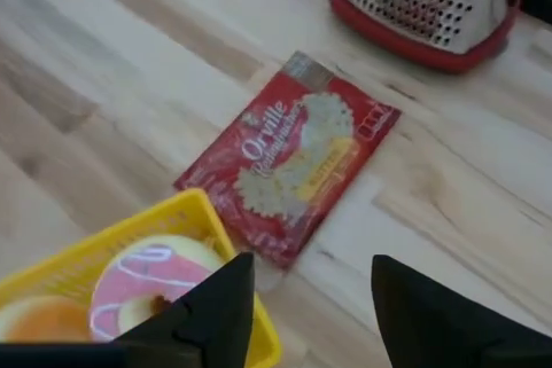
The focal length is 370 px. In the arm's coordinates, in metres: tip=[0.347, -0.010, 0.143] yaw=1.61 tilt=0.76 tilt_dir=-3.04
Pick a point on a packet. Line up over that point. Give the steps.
Packet: pixel (274, 171)
Where the gripper would land: (309, 321)
Error right in the picture ~ -0.024 m
Error up in the picture ~ 0.108 m
Picture right, in the arm's axes = (cos(yaw), sin(yaw)) = (cos(1.61), sin(1.61)) = (-0.039, 0.999)
Picture up, in the arm's axes = (-sin(yaw), cos(yaw)) = (-0.999, -0.039)
Move = error right * picture right + error up * picture up = -0.024 * (-0.039, 0.999) + 0.108 * (-0.999, -0.039) = (-0.107, -0.028) m
Goal = tip + move = (0.347, -0.010) + (-0.107, -0.028) = (0.240, -0.038) m
Length of the move = sqrt((-0.107)**2 + (-0.028)**2) = 0.111 m
Lined up to begin with (within 0.02 m)? 0.111 >= 0.02, so no
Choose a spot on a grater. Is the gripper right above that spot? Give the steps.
Grater: pixel (443, 31)
Where the gripper would land: (309, 321)
Error right in the picture ~ 0.110 m
Error up in the picture ~ 0.212 m
Picture right, in the arm's axes = (cos(yaw), sin(yaw)) = (cos(1.61), sin(1.61)) = (-0.039, 0.999)
Picture up, in the arm's axes = (-sin(yaw), cos(yaw)) = (-0.999, -0.039)
Move = error right * picture right + error up * picture up = 0.110 * (-0.039, 0.999) + 0.212 * (-0.999, -0.039) = (-0.216, 0.102) m
Goal = tip + move = (0.347, -0.010) + (-0.216, 0.102) = (0.131, 0.092) m
Length of the move = sqrt((-0.216)**2 + 0.102**2) = 0.239 m
Lined up (within 0.02 m)? 0.239 >= 0.02, so no
